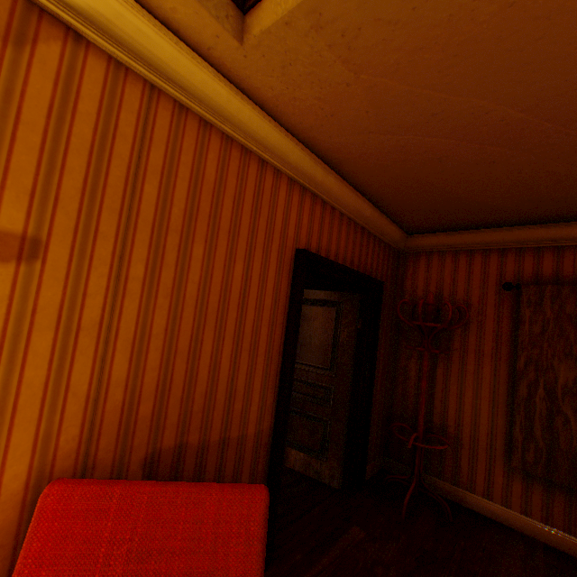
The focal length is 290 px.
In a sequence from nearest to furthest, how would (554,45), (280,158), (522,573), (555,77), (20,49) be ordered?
(20,49) → (554,45) → (555,77) → (280,158) → (522,573)

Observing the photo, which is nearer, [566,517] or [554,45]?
[554,45]

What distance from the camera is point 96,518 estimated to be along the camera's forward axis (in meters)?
1.04

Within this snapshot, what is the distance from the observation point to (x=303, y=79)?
1.61 meters

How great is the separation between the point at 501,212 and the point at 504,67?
1976mm

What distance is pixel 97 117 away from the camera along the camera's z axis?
51.0 inches

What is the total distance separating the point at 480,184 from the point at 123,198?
2.72m

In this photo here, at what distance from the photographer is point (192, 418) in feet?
5.62

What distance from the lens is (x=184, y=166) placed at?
1.62 meters

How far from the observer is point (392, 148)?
2.13 meters

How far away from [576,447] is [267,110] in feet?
13.0

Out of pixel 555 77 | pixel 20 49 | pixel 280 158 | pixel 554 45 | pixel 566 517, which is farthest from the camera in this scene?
pixel 566 517

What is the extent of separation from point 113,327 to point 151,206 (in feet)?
2.08

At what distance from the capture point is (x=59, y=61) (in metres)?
1.19

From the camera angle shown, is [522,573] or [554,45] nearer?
[554,45]

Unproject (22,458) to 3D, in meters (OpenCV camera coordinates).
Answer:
(-1.06, 0.67, 1.14)

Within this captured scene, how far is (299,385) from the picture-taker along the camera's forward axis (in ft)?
12.1

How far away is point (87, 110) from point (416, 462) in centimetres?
405

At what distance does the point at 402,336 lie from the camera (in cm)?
398

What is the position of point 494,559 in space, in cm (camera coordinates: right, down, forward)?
(180, 237, 252)

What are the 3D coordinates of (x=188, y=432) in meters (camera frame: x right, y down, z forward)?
(-0.59, 0.85, 1.70)

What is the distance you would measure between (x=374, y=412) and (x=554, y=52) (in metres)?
3.58

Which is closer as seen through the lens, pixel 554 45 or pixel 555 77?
pixel 554 45
